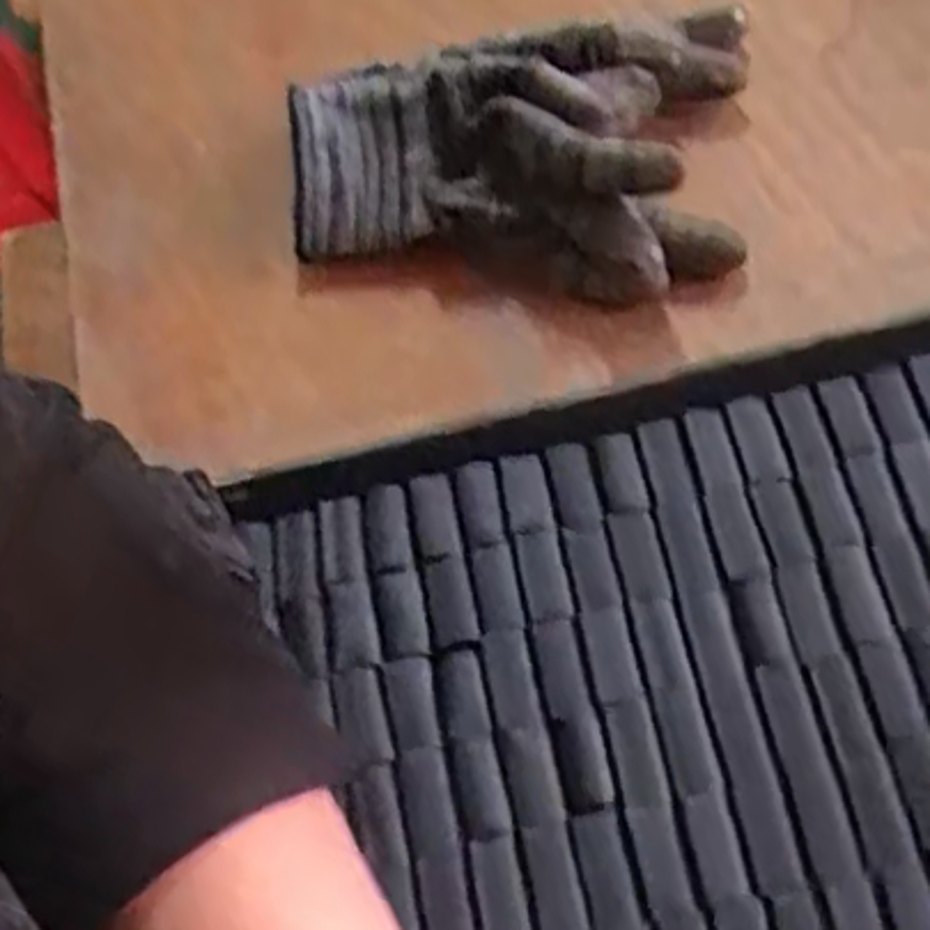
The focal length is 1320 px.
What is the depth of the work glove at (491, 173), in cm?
47.8
